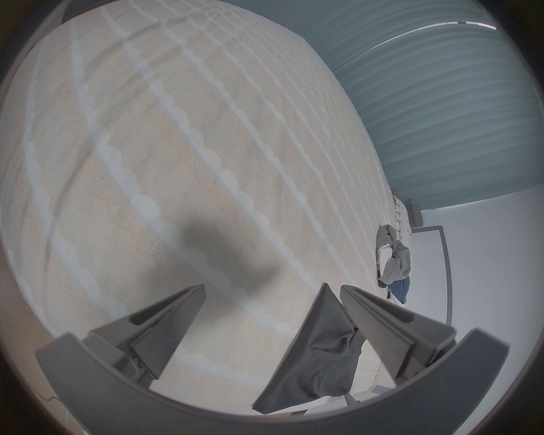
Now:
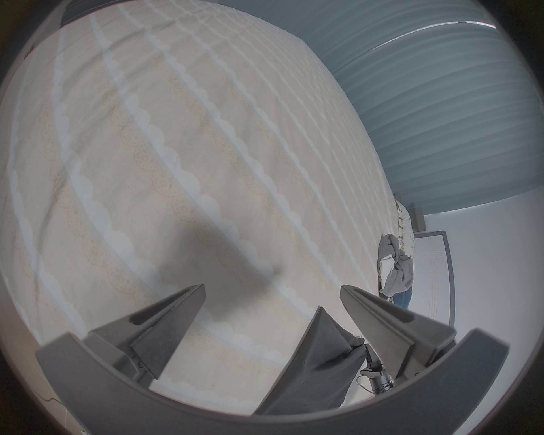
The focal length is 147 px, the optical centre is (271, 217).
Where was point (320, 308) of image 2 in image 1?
[324, 284]
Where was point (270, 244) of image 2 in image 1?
[280, 218]
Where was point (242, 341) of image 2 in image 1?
[256, 308]
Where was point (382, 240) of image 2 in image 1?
[380, 230]
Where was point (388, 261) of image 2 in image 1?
[386, 250]
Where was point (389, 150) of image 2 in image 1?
[386, 146]
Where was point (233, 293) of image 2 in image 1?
[249, 260]
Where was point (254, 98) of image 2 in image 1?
[263, 91]
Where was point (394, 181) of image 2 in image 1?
[392, 176]
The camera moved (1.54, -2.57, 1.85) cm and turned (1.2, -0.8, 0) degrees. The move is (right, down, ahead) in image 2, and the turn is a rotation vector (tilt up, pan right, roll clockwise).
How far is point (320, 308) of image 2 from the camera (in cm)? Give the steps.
Match in image 1: (324, 284)
Lens distortion: too large to triangulate
Depth by eye ≈ 20.1 cm
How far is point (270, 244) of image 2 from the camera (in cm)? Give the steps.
Match in image 1: (280, 218)
Lens distortion: small
Corrected for the turn = (280, 218) rotated by (-1.2, 0.8, 0) degrees = (282, 221)
Parallax in y = 221 - 244 = -23 px
Pixels from centre = 221 - 217 = 4 px
Depth = (focal length × move down - pixels from centre × move ahead) / parallax = (147 × (-2.57) - 4 × 1.85) / (-23) = (-377.79 - 7.4) / (-23) = -385.19 / (-23) = 16.7 cm
